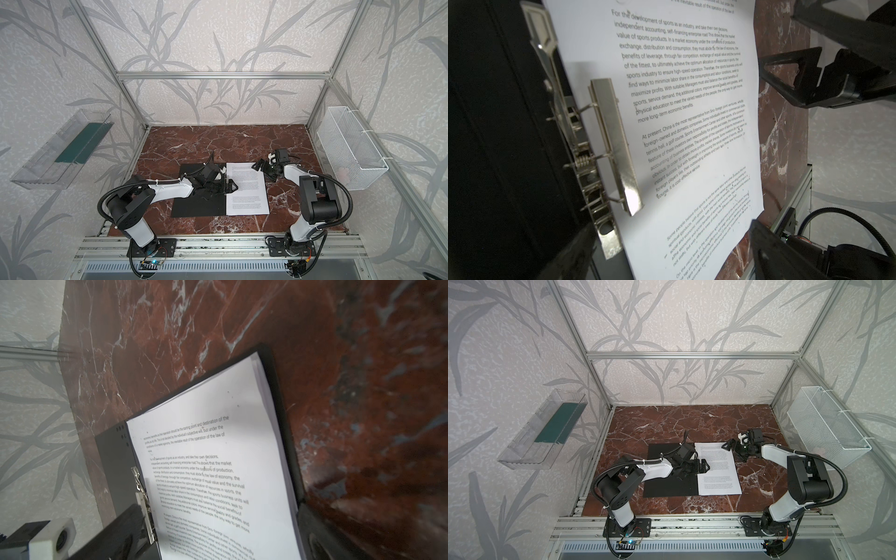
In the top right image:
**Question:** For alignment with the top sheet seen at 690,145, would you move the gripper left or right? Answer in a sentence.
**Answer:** To reach the top sheet seen at 690,145, the hand has to go right.

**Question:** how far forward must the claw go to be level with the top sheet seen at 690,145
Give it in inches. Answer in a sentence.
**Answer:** Along the tool axis, the top sheet seen at 690,145 sits beyond the tool tip by 2.6 in.

